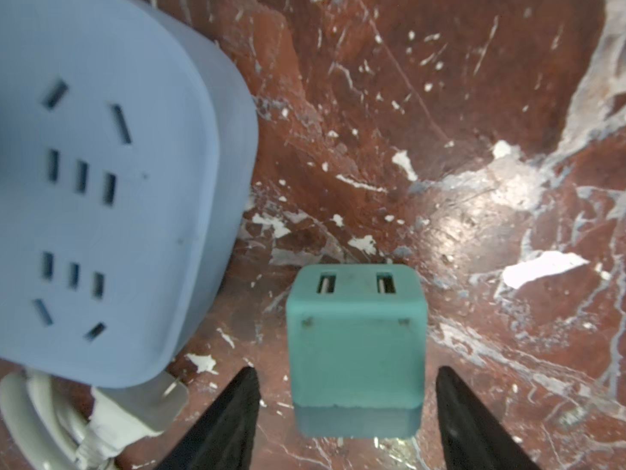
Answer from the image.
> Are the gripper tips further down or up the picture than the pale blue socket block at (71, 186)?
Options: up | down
down
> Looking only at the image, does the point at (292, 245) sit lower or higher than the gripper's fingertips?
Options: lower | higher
higher
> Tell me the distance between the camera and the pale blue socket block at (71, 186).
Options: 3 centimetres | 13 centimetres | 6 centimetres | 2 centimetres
6 centimetres
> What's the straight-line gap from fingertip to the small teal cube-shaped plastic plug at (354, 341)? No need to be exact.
2 centimetres
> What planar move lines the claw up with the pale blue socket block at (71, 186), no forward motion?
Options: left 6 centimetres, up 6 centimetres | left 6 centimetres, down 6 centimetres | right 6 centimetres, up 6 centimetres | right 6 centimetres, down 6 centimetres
left 6 centimetres, up 6 centimetres
